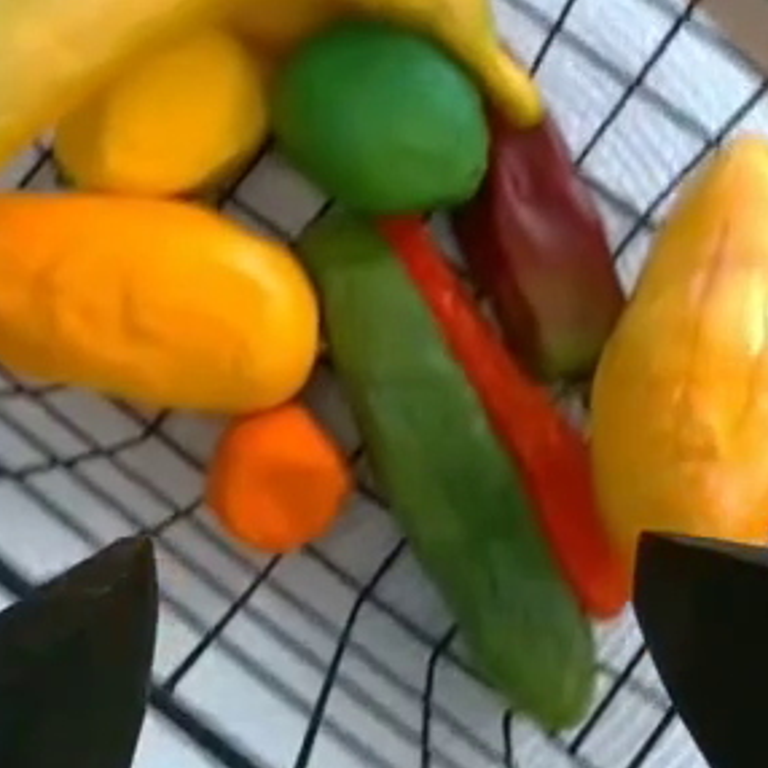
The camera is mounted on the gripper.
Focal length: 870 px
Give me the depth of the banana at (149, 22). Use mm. 221 mm
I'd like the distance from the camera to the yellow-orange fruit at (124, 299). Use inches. 9.0 in
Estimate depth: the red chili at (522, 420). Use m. 0.249 m
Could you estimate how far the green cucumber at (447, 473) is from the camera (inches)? 9.5 in
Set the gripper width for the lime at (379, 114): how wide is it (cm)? 5.9 cm
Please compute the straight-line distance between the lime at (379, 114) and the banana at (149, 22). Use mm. 64 mm
